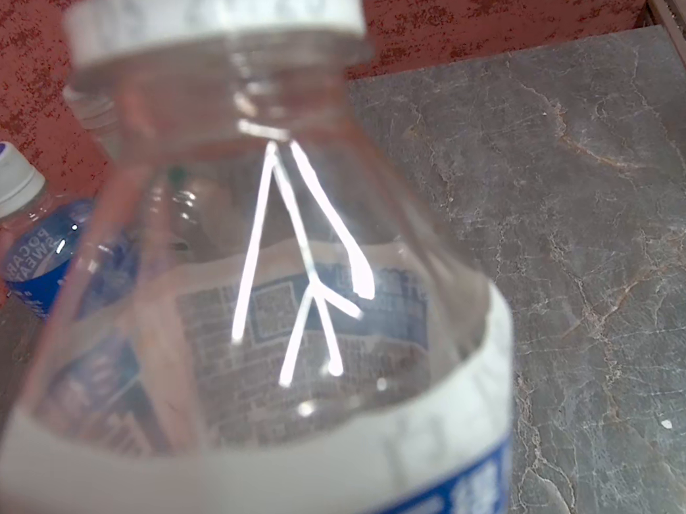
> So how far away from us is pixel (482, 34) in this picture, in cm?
63.0 centimeters
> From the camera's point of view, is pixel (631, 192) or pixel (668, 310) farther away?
pixel (631, 192)
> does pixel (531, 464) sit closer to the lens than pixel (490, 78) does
yes
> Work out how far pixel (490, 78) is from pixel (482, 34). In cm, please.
13.3 centimeters
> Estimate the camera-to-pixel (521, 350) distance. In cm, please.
29.6 centimeters
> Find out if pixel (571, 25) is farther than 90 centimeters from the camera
no
